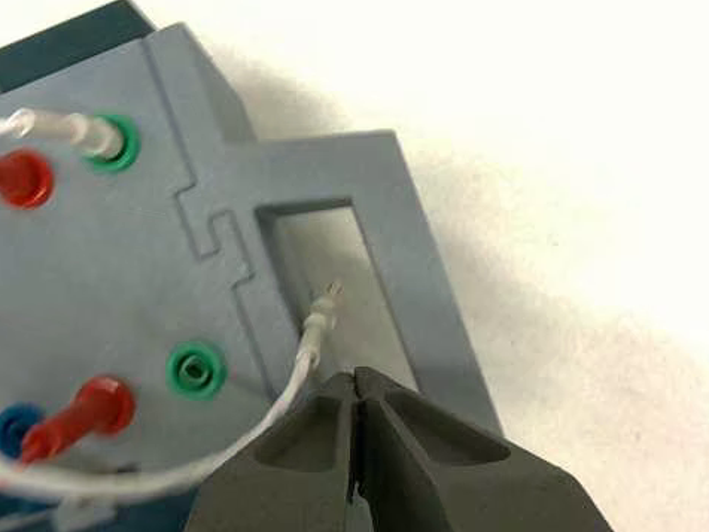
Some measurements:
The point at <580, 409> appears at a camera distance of 227 mm.
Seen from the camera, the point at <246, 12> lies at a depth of 220 mm.
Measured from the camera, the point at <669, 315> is 224 mm away.
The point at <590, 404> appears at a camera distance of 226 mm.
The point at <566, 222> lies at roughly 223 mm from the camera.
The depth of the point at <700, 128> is 220 mm.
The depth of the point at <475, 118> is 221 mm.
